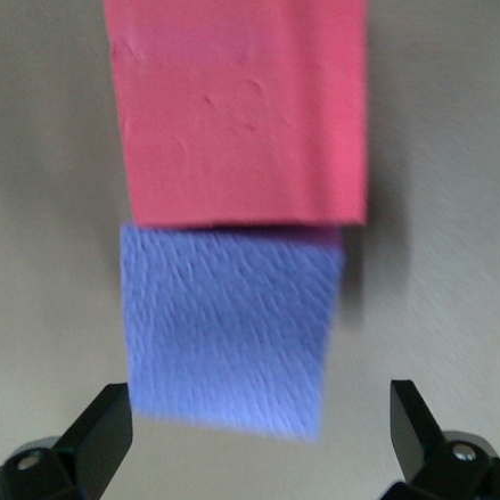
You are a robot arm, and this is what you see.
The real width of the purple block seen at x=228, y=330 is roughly 55 mm.
